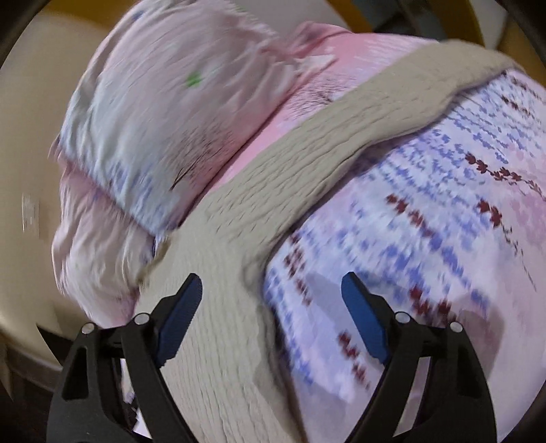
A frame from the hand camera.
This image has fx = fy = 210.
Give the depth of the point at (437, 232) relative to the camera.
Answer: Approximately 0.089 meters.
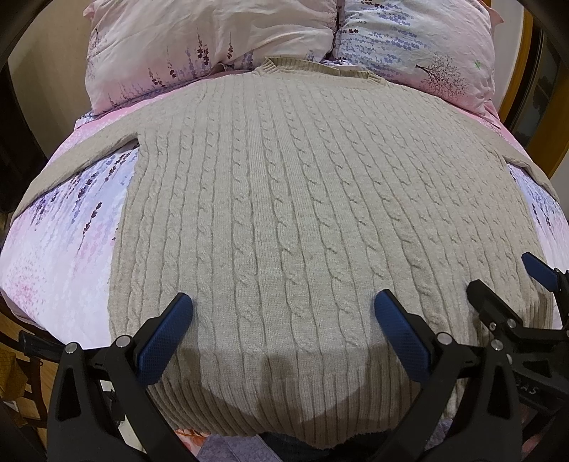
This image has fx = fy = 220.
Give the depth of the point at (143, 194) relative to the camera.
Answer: Approximately 0.149 meters.
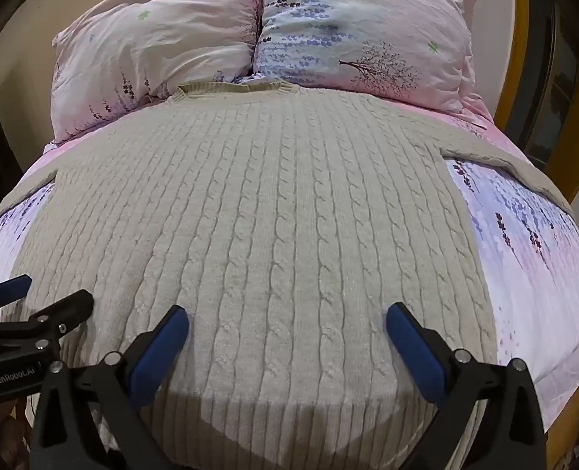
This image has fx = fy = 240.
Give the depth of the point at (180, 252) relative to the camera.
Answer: Approximately 0.127 meters.
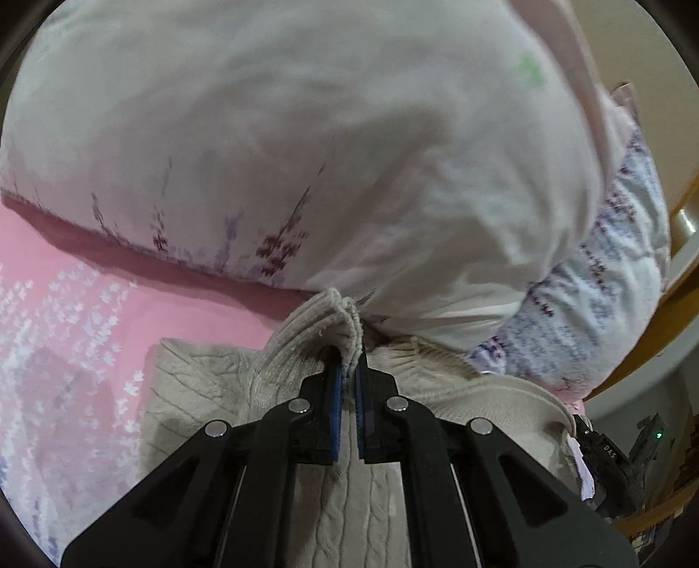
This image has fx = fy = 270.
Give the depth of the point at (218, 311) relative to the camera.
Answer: Approximately 0.148 meters.
